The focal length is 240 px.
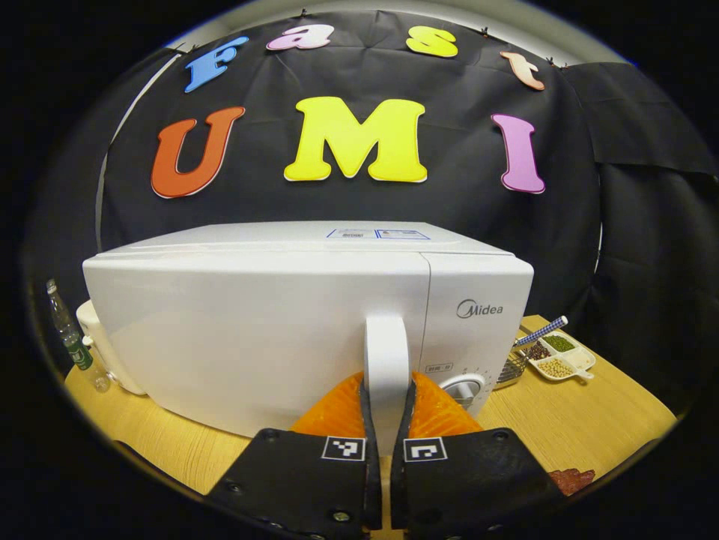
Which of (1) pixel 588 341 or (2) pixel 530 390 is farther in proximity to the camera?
(1) pixel 588 341

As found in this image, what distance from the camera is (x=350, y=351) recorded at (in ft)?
0.418

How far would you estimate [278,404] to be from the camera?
0.485 ft

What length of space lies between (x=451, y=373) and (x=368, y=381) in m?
0.059

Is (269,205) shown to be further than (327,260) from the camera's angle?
Yes

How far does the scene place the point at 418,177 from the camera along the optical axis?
51.5 centimetres

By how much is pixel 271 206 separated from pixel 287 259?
1.492ft

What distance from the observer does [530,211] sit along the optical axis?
1.719 ft

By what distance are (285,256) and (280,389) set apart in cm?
10.4

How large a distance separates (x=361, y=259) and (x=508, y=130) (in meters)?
0.696

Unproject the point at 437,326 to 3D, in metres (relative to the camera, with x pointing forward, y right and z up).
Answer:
(0.121, 0.042, -0.035)

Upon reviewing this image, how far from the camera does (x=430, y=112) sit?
0.480 m

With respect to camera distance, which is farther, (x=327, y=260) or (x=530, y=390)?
(x=530, y=390)

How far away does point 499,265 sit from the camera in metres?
0.114

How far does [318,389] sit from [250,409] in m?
0.078

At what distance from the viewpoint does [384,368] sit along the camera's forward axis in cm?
10.6

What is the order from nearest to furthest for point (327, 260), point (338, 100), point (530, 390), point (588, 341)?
point (327, 260) → point (530, 390) → point (338, 100) → point (588, 341)

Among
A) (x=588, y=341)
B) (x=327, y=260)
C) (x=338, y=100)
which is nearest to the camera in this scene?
(x=327, y=260)

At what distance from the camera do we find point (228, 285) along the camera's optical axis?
0.121m

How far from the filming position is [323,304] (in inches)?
4.76

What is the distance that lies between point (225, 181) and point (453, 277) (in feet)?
1.931

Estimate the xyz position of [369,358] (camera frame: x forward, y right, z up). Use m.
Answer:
(0.107, 0.004, -0.047)

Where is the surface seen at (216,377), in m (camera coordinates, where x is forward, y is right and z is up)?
(0.142, -0.112, -0.090)
